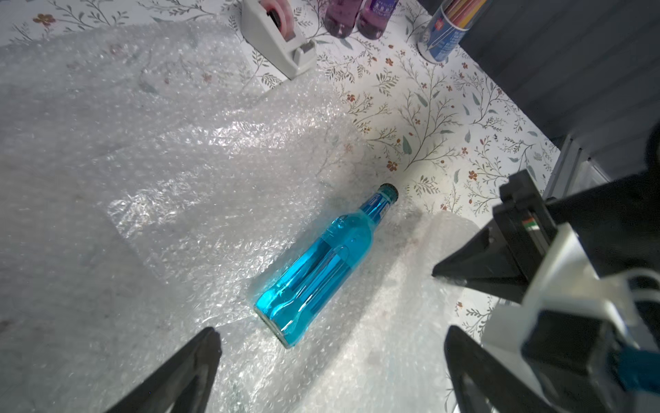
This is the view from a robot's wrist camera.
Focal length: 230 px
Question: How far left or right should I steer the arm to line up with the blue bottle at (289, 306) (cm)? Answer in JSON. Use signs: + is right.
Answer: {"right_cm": -3.7}

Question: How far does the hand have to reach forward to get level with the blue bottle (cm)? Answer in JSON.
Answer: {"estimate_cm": 8.8}

